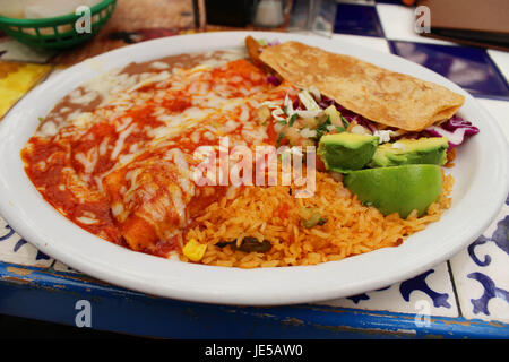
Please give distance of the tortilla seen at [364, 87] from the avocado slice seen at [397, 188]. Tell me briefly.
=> The distance is about 96 millimetres.
